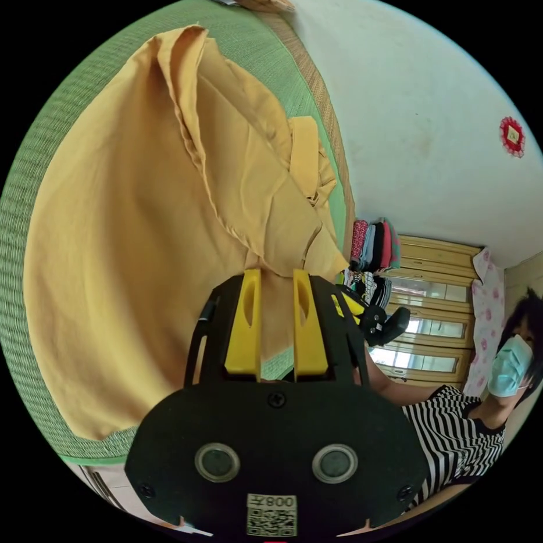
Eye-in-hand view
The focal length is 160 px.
Please report the distance between the lens and pixel [170, 286].

8.9 centimeters

Compute the norm of the vector from pixel [391, 152] to pixel [408, 186].

30.0 centimeters

please estimate depth for pixel [408, 186]

69.0 centimeters

Now find how far pixel [132, 321] is from pixel [188, 212].

7.4 centimeters

Tell me how far it is between pixel [186, 199] and pixel [170, 286].

5.5 centimeters

depth of pixel [188, 212]

9.4 centimeters

From where the camera sits, does pixel [391, 152] lie nearer than pixel [132, 321]?

no

